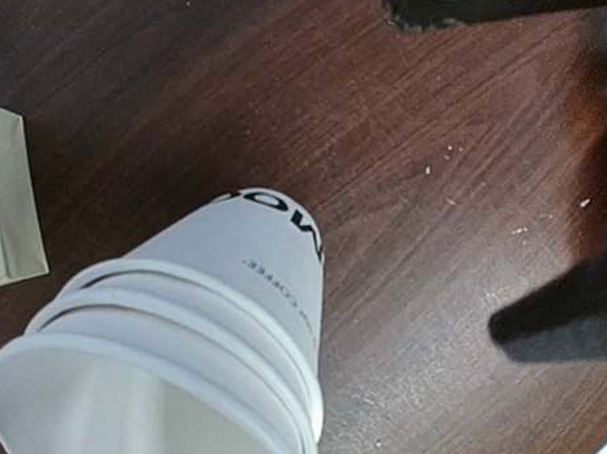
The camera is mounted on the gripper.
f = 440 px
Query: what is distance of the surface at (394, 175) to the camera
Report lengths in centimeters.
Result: 26.8 centimeters
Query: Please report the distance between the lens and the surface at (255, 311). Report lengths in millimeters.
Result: 100 millimeters
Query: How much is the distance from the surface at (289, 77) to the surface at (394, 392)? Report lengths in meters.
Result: 0.212 meters
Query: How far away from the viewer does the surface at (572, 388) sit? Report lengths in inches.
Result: 10.7 inches
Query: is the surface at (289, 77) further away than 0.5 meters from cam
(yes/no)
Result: No
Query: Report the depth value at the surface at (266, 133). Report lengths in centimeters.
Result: 26.5 centimeters
